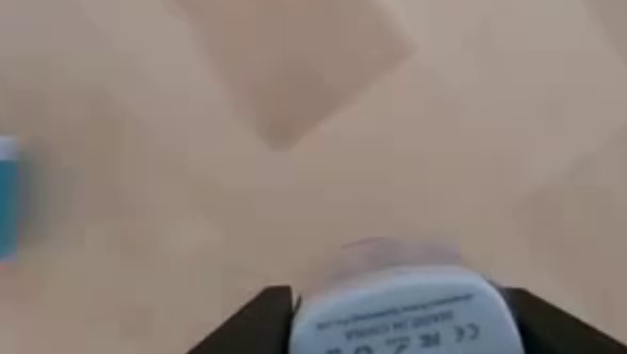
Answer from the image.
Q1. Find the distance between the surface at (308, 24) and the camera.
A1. 19.4cm

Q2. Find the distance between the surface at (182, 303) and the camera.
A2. 20.2cm

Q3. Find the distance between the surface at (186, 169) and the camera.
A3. 20.0cm

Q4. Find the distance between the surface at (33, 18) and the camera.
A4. 20.4cm

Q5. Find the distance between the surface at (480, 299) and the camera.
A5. 8.1cm

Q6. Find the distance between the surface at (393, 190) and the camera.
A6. 19.3cm

